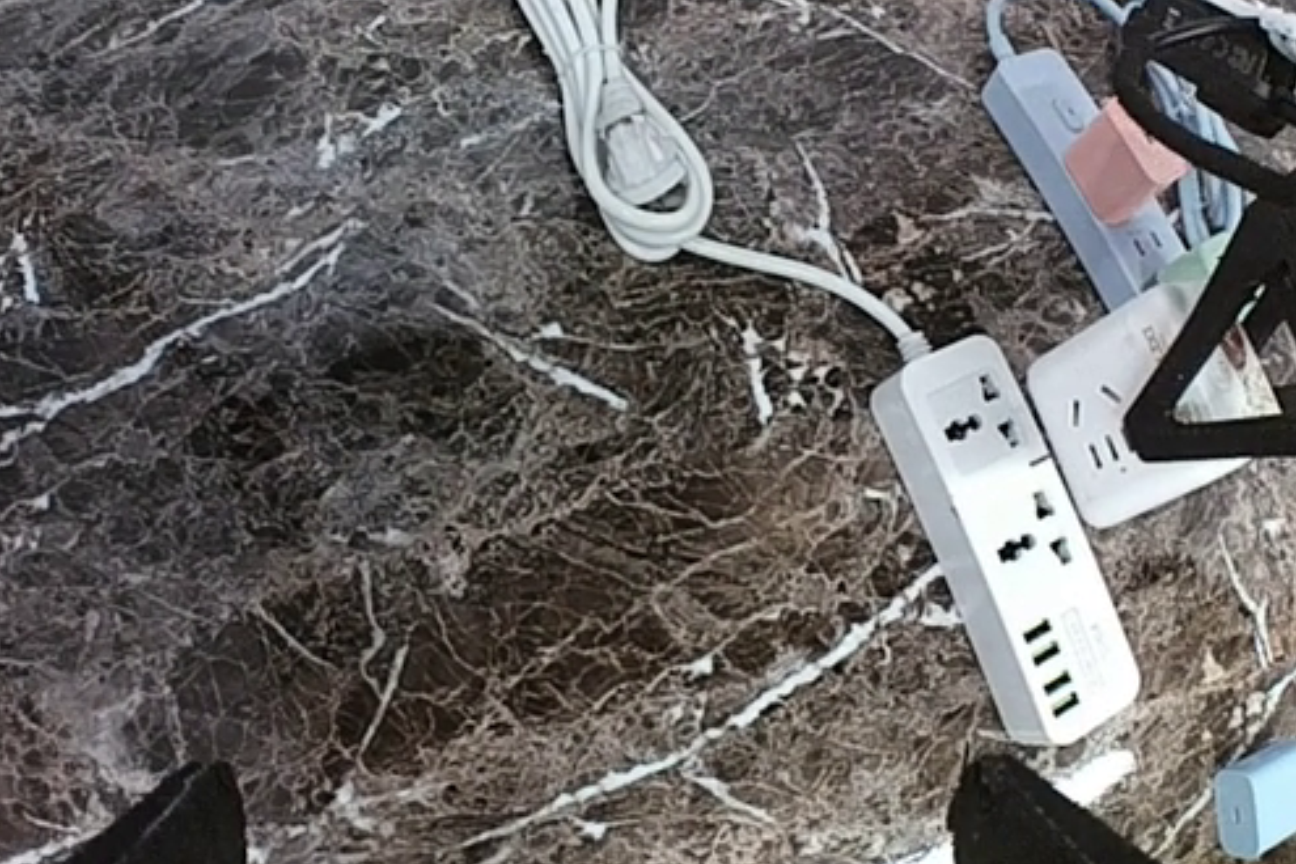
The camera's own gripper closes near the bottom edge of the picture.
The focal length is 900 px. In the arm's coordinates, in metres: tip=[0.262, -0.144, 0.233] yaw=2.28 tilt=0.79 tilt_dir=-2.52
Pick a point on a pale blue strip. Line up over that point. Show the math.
Pale blue strip: at (1048, 134)
Where the gripper would land: (552, 722)
Error right in the image ~ 0.224 m
Error up in the image ~ 0.236 m
Image right, in the arm's axes = (cos(yaw), sin(yaw)) = (cos(2.28), sin(2.28)) = (-0.651, 0.759)
Image up, in the arm's axes = (-sin(yaw), cos(yaw)) = (-0.759, -0.651)
Move = error right * image right + error up * image up = 0.224 * (-0.651, 0.759) + 0.236 * (-0.759, -0.651) = (-0.325, 0.016) m
Target = tip + move = (0.262, -0.144) + (-0.325, 0.016) = (-0.063, -0.128) m
Distance to move = sqrt((-0.325)**2 + 0.016**2) = 0.325 m
Lined up to begin with (within 0.02 m)? 0.325 >= 0.02, so no
